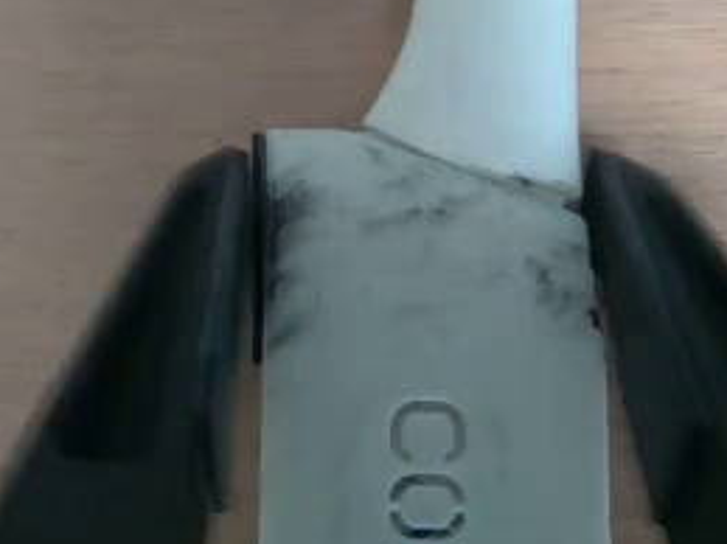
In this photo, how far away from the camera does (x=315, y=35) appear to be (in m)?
0.15

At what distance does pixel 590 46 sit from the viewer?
149 mm

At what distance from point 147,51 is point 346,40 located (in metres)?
0.03

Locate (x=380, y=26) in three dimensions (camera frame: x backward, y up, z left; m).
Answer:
(-0.149, 0.041, -0.003)

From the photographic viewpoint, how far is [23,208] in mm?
144

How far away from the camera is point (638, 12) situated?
5.90 inches

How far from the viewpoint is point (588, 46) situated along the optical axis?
149 mm

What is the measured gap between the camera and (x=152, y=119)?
0.483 feet

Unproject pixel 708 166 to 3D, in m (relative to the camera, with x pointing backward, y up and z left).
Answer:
(-0.145, 0.017, -0.055)

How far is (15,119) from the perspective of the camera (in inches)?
5.80

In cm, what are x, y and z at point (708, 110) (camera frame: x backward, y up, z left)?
(-14.7, 2.6, -5.6)

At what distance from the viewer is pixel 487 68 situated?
0.411ft

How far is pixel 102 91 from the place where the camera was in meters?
0.15
